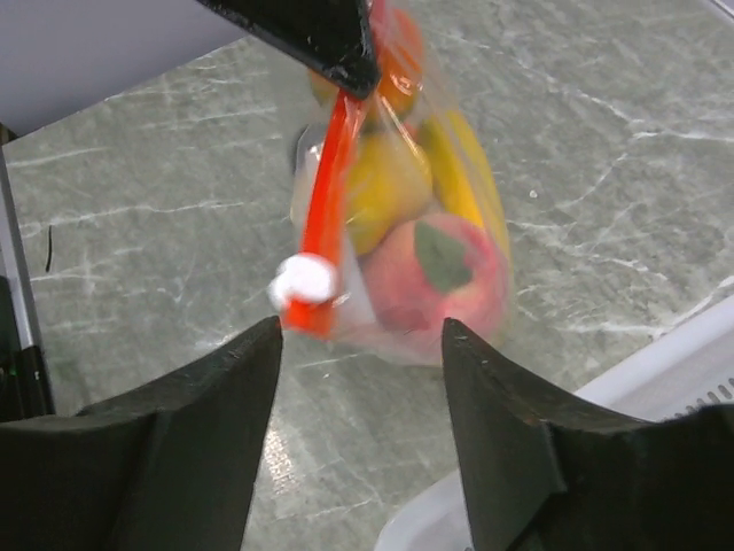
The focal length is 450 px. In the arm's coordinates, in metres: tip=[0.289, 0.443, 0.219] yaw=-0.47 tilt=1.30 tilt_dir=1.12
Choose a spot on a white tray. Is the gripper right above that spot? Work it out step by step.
White tray: pixel (689, 350)
Going straight down, the gripper lands at: (396, 410)
Gap right in the image ≈ 0.160 m
Gap up in the image ≈ 0.015 m
Image right, in the arm's axes = (cos(yaw), sin(yaw)) = (cos(-0.47), sin(-0.47)) = (0.892, -0.453)
Image up, in the arm's axes = (-sin(yaw), cos(yaw)) = (0.453, 0.892)
Move = gap right × image right + gap up × image up = 0.160 × (0.892, -0.453) + 0.015 × (0.453, 0.892) = (0.150, -0.059) m
Goal = tip + move = (0.289, 0.443) + (0.150, -0.059) = (0.439, 0.384) m
Length of the move = √(0.150² + (-0.059)²) = 0.161 m
Lined up (within 0.02 m)? 0.161 ≥ 0.02, so no
